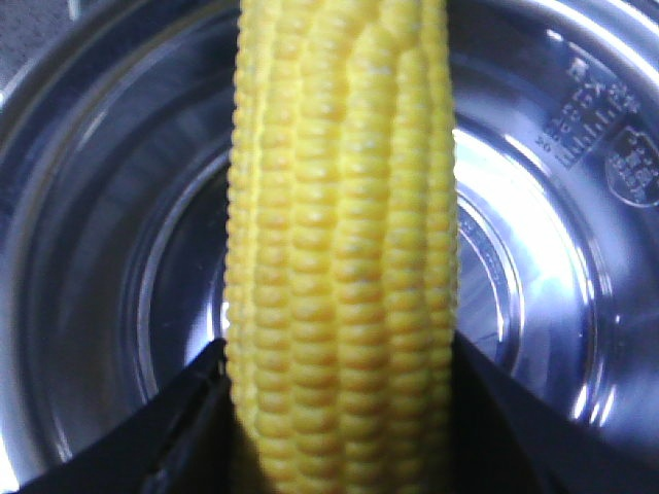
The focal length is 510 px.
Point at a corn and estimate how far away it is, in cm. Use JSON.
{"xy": [340, 225], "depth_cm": 8.5}
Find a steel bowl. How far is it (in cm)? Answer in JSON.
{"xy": [556, 268], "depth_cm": 19.2}
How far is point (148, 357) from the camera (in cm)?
18.8
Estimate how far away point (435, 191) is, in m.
0.09
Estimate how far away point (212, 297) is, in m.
0.21
